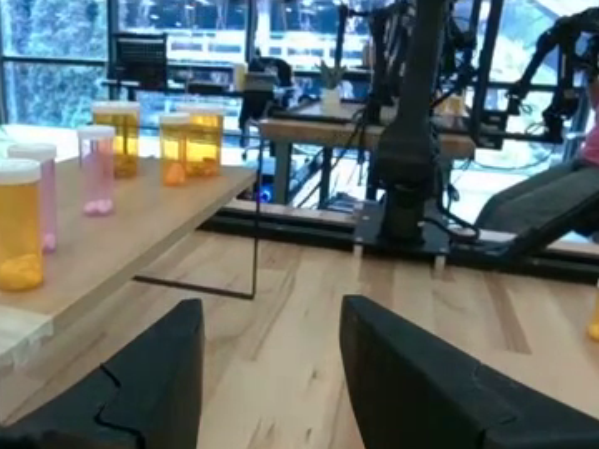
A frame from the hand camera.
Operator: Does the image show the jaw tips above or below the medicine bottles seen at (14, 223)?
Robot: below
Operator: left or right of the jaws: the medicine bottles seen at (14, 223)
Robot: left
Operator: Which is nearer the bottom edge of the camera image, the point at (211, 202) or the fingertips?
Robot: the fingertips
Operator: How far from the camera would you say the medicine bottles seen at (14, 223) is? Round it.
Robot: 25 cm
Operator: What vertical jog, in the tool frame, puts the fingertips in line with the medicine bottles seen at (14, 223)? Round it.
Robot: down 3 cm
